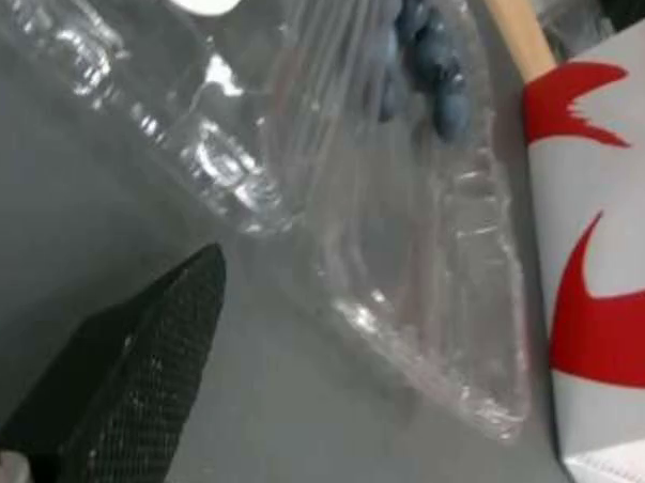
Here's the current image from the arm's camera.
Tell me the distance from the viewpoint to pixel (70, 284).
~111 millimetres.

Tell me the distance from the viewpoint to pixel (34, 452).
~74 millimetres.

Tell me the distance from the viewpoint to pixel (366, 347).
~182 millimetres.

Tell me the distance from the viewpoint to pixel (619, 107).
~379 millimetres.

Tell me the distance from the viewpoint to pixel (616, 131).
~372 millimetres.

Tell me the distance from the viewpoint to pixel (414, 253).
~219 millimetres.

